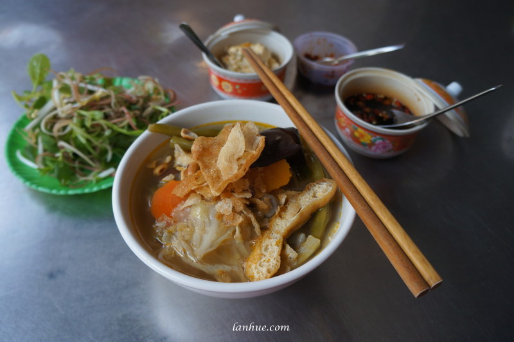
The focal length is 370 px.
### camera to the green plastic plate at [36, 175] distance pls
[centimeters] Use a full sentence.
The camera is separated from the green plastic plate at [36, 175] by 33 cm.

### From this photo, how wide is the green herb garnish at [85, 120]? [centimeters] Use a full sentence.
The breadth of the green herb garnish at [85, 120] is about 15 cm.

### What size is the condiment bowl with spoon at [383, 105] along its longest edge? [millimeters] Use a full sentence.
At full length, the condiment bowl with spoon at [383, 105] measures close to 150 mm.

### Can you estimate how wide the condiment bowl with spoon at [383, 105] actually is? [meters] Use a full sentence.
The true width of the condiment bowl with spoon at [383, 105] is 0.08 m.

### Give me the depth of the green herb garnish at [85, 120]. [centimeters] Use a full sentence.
The camera is separated from the green herb garnish at [85, 120] by 35 cm.

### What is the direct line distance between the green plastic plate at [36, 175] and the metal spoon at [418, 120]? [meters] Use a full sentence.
From the green plastic plate at [36, 175] to the metal spoon at [418, 120] it is 0.34 m.

